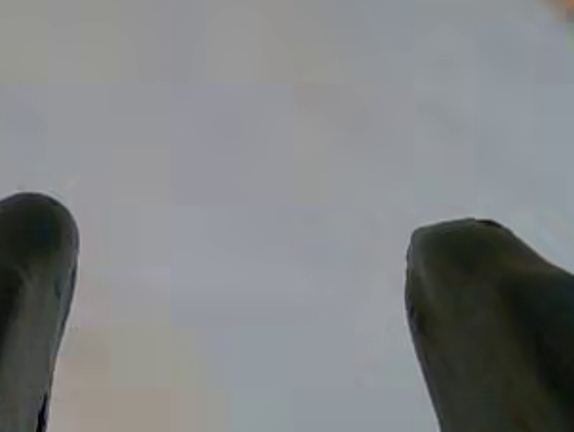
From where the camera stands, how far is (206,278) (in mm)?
306

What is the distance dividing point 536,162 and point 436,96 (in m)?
0.074

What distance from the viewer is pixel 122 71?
0.446m

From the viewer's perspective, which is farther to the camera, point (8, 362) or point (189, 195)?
point (189, 195)

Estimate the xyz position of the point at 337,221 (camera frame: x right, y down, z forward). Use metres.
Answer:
(0.021, 0.003, 0.344)

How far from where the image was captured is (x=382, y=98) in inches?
17.36

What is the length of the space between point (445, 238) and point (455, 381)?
1.8 cm

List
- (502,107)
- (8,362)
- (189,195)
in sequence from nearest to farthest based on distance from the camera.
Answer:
(8,362) → (189,195) → (502,107)

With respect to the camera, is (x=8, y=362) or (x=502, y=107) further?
(x=502, y=107)

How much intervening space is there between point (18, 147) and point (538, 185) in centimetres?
25.0

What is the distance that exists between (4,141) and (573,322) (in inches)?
13.50

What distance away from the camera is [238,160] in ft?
1.240

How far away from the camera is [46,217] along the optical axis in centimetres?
9.3

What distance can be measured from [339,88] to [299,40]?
6.9 centimetres

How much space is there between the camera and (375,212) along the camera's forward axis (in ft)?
1.159

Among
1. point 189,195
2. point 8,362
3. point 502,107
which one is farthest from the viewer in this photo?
point 502,107

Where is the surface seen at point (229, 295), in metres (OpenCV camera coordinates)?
(-0.023, 0.031, 0.299)

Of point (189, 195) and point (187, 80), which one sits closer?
point (189, 195)

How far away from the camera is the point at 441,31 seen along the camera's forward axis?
1.714ft

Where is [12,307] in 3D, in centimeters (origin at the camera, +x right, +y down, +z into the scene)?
(-2.5, 0.9, 7.0)

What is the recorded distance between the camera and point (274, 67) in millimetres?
465

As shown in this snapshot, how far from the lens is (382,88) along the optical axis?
1.483ft

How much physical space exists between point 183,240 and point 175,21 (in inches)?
9.39
